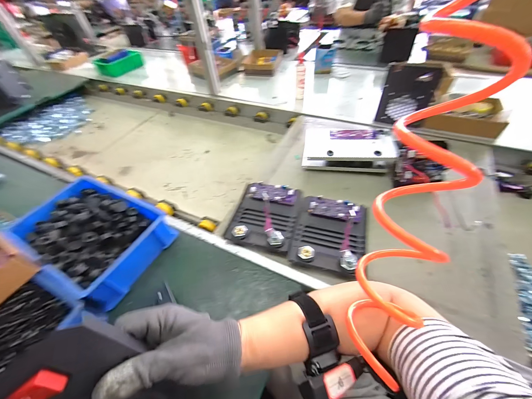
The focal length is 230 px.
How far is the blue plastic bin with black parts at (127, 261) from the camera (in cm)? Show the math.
Opposite edges: (27, 212), (123, 298)
Actual size ≈ 28.4 cm
Size in pixels = √((123 - 27)² + (298 - 212)²) = 129 px
Depth = focal length · actual size / size in pixels = 230 · 28.4 / 129 = 50.6 cm
